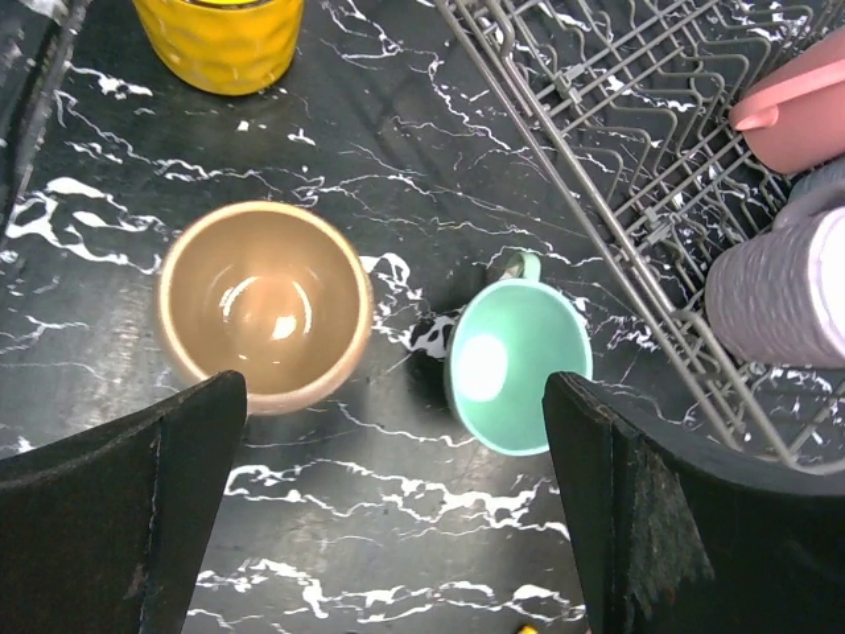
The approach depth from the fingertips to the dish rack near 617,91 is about 29 centimeters.
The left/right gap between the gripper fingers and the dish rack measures 16 centimeters right.
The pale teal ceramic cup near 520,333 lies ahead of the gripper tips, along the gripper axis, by 11 centimeters.
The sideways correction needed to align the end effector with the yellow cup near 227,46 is 9 centimeters left.
